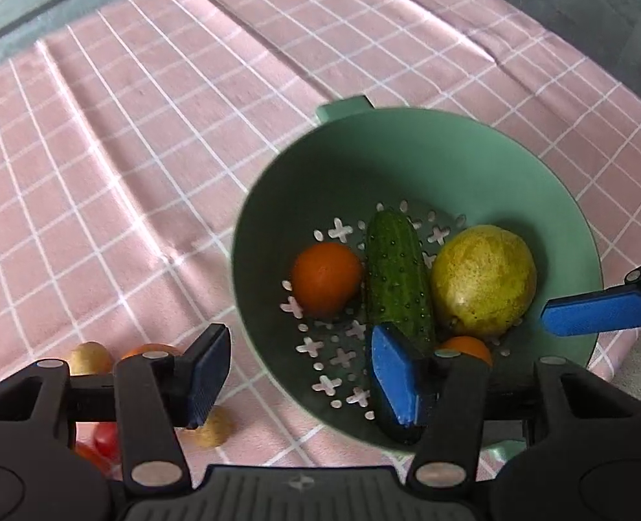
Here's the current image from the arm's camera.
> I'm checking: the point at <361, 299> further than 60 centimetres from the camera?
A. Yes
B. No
B
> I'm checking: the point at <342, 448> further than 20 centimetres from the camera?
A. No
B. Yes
B
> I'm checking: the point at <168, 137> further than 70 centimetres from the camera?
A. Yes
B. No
B
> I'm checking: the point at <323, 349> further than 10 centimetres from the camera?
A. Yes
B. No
A
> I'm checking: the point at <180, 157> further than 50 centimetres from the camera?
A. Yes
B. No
B
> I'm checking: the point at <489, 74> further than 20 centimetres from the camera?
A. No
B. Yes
B
